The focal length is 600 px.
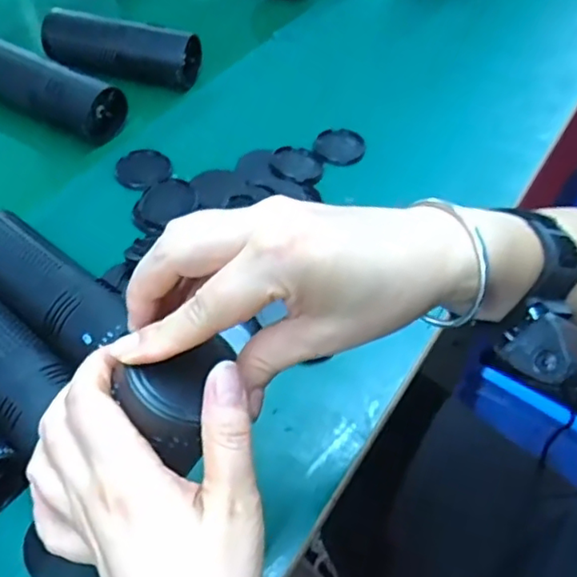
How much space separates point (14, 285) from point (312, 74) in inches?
18.41

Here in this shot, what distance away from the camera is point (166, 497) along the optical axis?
23.3 centimetres

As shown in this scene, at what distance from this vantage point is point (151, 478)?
0.23 m

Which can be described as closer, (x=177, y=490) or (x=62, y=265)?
(x=177, y=490)

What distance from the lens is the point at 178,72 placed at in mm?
633

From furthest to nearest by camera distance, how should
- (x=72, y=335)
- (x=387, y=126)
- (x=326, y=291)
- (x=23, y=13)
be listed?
(x=23, y=13)
(x=387, y=126)
(x=72, y=335)
(x=326, y=291)

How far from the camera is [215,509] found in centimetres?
23.3

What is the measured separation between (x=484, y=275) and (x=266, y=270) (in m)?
0.10

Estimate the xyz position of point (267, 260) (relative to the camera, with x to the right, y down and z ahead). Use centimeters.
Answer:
(-0.8, -1.0, 22.1)

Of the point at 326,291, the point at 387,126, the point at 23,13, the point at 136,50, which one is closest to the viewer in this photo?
the point at 326,291

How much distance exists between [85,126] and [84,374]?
39.7cm

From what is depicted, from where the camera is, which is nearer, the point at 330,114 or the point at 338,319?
the point at 338,319

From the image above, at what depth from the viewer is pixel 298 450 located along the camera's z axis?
1.334 feet

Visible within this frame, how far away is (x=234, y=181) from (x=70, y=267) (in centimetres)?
17.5

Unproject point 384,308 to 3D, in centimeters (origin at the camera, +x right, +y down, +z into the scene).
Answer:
(3.9, 0.8, 24.5)

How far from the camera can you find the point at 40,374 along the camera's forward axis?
1.233ft

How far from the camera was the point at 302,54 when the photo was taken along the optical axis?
28.78 inches

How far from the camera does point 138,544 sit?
0.23 meters

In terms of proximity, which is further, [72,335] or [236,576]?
[72,335]

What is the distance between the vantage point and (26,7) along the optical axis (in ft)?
6.61

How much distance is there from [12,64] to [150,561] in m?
0.53

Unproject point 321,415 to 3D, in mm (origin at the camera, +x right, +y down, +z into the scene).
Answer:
(23, 87, 418)

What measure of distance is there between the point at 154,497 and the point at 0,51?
0.54 meters
